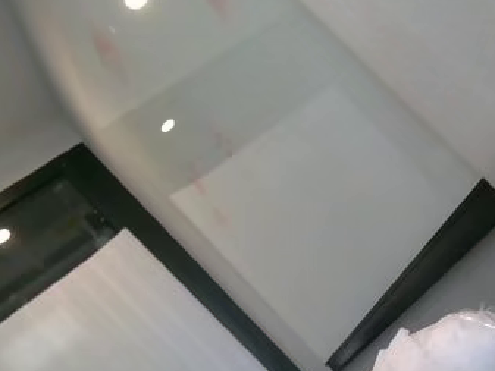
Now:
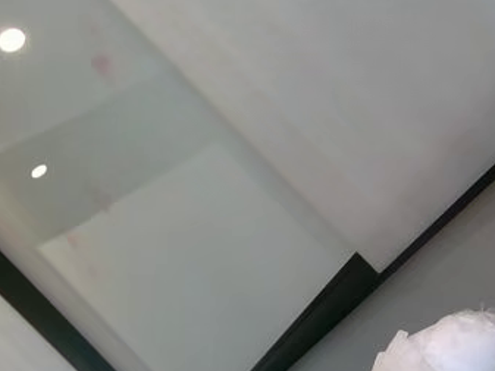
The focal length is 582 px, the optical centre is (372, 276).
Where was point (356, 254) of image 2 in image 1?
[482, 181]
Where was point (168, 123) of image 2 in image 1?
[284, 59]
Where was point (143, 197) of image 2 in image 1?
[263, 139]
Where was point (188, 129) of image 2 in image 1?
[305, 64]
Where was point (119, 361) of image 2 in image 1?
[247, 304]
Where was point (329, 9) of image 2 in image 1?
out of view
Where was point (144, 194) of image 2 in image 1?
[264, 136]
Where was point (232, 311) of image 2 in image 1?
[352, 251]
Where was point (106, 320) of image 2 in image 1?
[234, 264]
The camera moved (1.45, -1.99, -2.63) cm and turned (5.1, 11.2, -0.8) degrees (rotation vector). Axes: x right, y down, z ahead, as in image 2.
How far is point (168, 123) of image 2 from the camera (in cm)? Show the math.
In image 1: (284, 59)
Lens distortion: small
With the camera's turn undone = (284, 59) rotated by (-5.1, -11.2, 0.8) degrees = (170, 105)
Parallax in y = 105 - 123 = -18 px
Pixels from centre = 105 - 276 = -171 px
Depth = (focal length * move down - pixels from centre * move ahead) / parallax = (582 * (-1.99) - (-171) * (-2.63)) / (-18) = (-1158.18 - 449.73) / (-18) = -1607.91 / (-18) = 89.3 cm
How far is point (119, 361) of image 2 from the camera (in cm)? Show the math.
In image 1: (247, 304)
Lens distortion: small
With the camera's turn undone = (247, 304) rotated by (-5.1, -11.2, 0.8) degrees = (119, 357)
Parallax in y = 357 - 361 = -4 px, too small to triangulate
Estimated depth ≈ 207.9 cm
